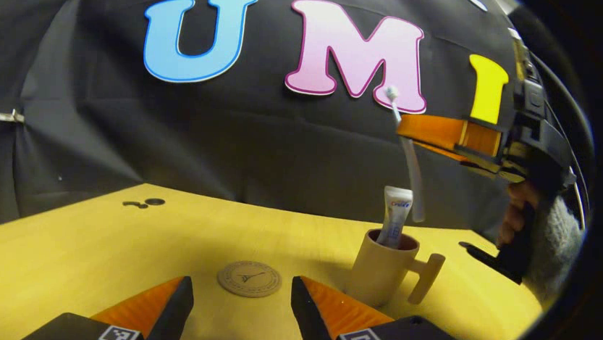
I need to know which of point (292, 216) and point (199, 71) is farther from the camera.
Answer: point (292, 216)
What depth would a depth sensor at the camera report for point (298, 297)?
Answer: 5.1 inches
How far does the camera sit from point (379, 135)?
Answer: 21.9 inches
Estimate depth: point (250, 217).
Answer: 21.6 inches
From where this photo was taken, how far away is point (244, 129)?
Answer: 22.2 inches
what is distance between point (379, 135) and point (250, 217)
Answer: 15.5 inches
How far is point (125, 198) from where the picture was taken?
Answer: 19.0 inches
